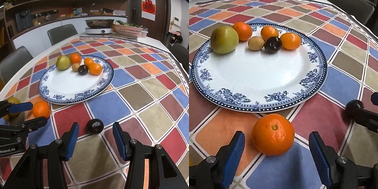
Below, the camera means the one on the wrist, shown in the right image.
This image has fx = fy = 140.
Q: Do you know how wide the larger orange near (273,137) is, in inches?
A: 1.5
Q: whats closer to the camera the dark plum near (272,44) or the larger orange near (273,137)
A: larger orange
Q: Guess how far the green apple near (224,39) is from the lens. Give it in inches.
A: 7.0
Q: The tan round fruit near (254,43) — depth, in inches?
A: 8.0
